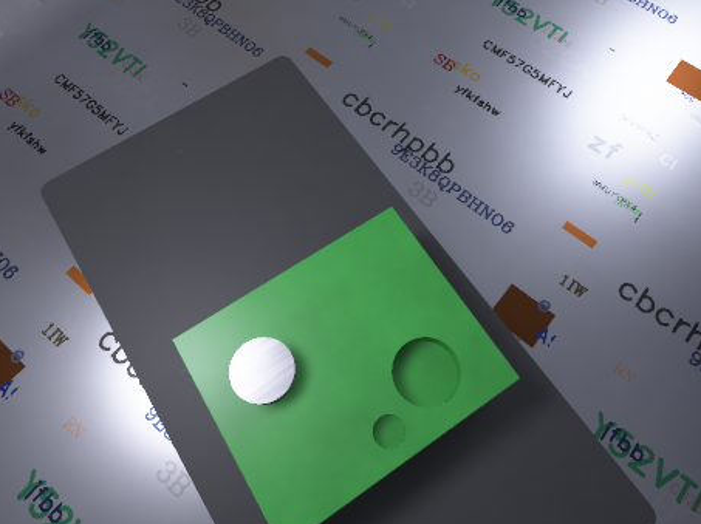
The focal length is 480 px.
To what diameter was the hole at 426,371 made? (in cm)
~4.4 centimetres.
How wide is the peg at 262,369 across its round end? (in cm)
~4.0 centimetres.
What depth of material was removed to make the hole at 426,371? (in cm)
~1.5 centimetres.
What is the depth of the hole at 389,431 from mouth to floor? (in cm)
~0.8 centimetres.
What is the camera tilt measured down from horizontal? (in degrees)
~71°.
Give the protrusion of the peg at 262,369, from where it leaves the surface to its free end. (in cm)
~1.3 centimetres.
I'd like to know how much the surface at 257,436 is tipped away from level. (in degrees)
~0°.
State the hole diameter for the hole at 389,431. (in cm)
~2.0 centimetres.
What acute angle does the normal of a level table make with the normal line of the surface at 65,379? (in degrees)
~0°.
